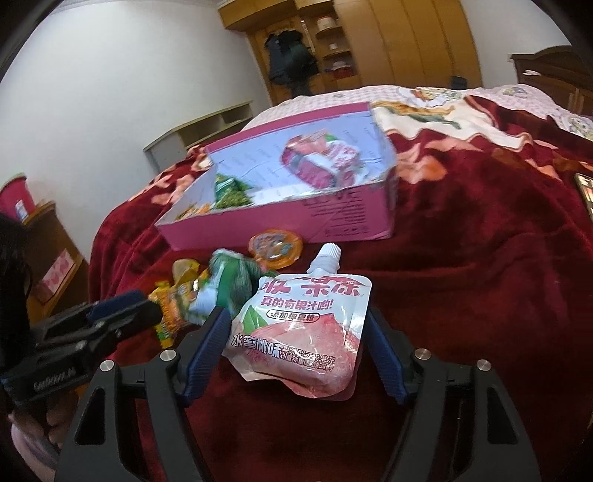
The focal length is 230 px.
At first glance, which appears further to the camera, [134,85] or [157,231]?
[134,85]

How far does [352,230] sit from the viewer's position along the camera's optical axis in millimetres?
179

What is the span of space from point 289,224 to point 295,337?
11.0 cm

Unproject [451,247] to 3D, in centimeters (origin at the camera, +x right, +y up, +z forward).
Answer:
(11.1, 0.1, 13.8)

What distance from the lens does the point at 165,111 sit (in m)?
1.432

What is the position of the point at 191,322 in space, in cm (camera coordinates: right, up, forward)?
(-7.8, -5.4, 15.0)

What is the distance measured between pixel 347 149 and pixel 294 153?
0.057 m

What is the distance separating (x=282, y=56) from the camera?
233.9cm

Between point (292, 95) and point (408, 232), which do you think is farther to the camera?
point (292, 95)

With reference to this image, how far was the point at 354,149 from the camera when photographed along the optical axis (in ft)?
0.700

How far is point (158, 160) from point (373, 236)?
1776mm

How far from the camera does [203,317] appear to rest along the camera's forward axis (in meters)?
0.137

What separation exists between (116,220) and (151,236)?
0.155 metres

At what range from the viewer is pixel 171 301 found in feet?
0.518

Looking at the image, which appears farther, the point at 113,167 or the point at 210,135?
the point at 210,135

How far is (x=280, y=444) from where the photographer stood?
82mm

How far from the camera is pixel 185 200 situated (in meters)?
0.307

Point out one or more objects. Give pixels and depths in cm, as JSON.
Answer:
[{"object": "round jelly cup", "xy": [276, 246], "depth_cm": 18.5}, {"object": "red blanket", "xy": [482, 278], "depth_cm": 10.7}, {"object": "peach jelly pouch", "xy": [300, 330], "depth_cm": 10.0}]
